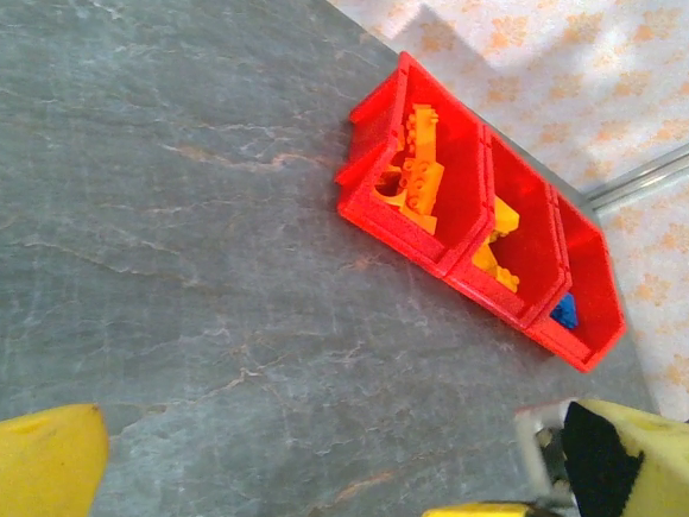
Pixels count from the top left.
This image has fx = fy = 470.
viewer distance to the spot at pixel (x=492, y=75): 685 mm.
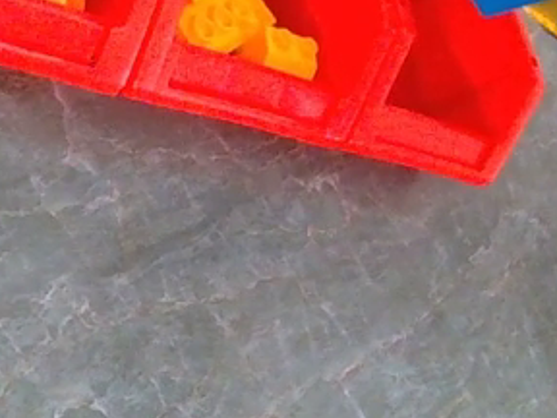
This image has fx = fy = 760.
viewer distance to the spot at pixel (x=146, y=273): 318 mm.
